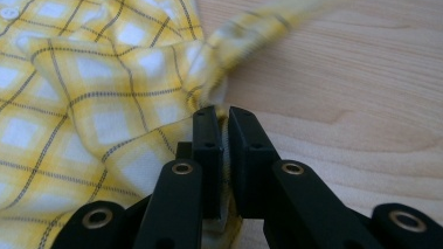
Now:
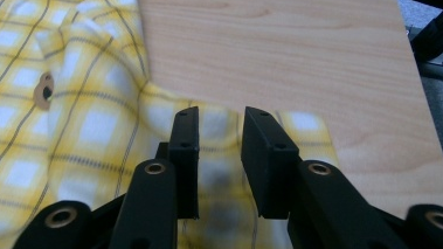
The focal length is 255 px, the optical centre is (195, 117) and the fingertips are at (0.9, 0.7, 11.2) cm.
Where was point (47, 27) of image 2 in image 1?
[94, 2]
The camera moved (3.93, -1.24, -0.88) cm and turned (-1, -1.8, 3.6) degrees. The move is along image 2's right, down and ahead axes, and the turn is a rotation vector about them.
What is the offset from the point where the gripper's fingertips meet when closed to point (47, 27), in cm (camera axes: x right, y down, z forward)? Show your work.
Same point in image 1: (94, 2)
Lens distortion: small
Without the rotation = (94, 2) rotated by (1, 1.8, -3.6) degrees = (95, 4)
Parallax in x = 95 - 47 = 48 px
Pixels from centre = 95 - 195 = -100 px
Depth = (focal length * move right - pixels from centre * move ahead) / parallax = (255 * 3.93 - (-100) * (-0.88)) / 48 = (1002.15 - 88) / 48 = 914.15 / 48 = 19.0 cm
Right of the camera: about -11.2 cm
Down from the camera: about -6.8 cm
Offset = (right, down, depth) - fingertips = (-11.2, -6.8, 19.0) - (0.9, 0.7, 11.2) = (-12.1, -7.5, 7.8) cm
Would the fingertips close on that exact spot? no
